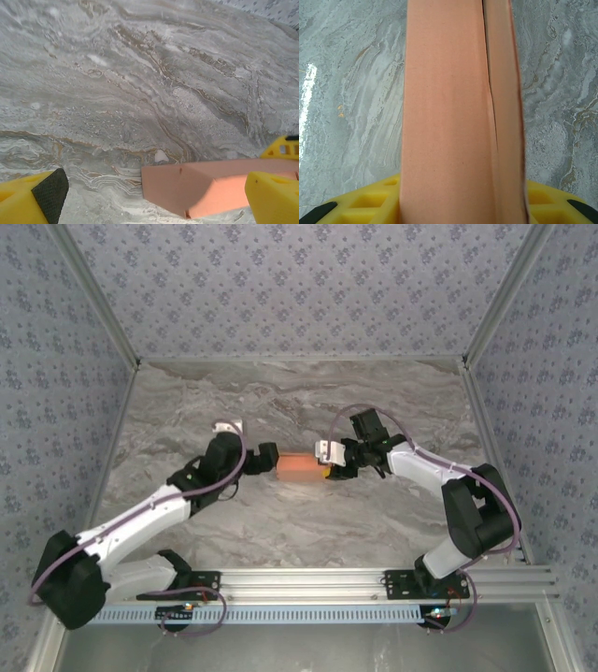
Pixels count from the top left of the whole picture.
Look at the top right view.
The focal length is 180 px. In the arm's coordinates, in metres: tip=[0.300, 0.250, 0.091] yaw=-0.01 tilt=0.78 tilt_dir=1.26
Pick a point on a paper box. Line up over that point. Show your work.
Paper box: pixel (453, 116)
Spot straight below the gripper: (451, 181)
Offset right in the image ≈ -0.007 m
Offset up in the image ≈ 0.026 m
Image right, in the arm's axes = (cos(yaw), sin(yaw)) = (cos(-0.01), sin(-0.01)) = (1.000, -0.010)
Image up, in the arm's axes = (-sin(yaw), cos(yaw)) = (0.010, 1.000)
Move = offset right × image right + offset up × image up = -0.007 × (1.000, -0.010) + 0.026 × (0.010, 1.000) = (-0.007, 0.026) m
Target = tip + move = (0.300, 0.250) + (-0.007, 0.026) = (0.293, 0.276) m
Length of the move = √((-0.007)² + 0.026²) = 0.027 m
Lined up to begin with (within 0.02 m)? 0.027 ≥ 0.02, so no
